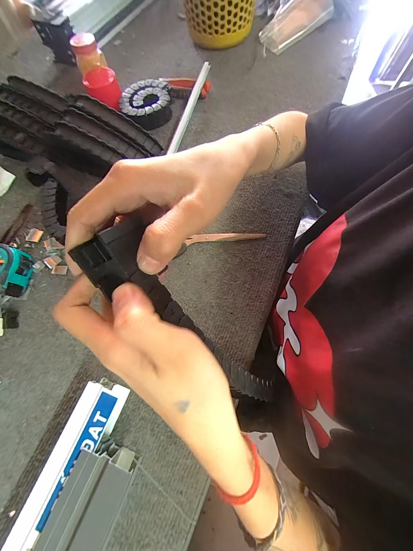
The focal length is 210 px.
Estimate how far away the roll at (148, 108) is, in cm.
41.8
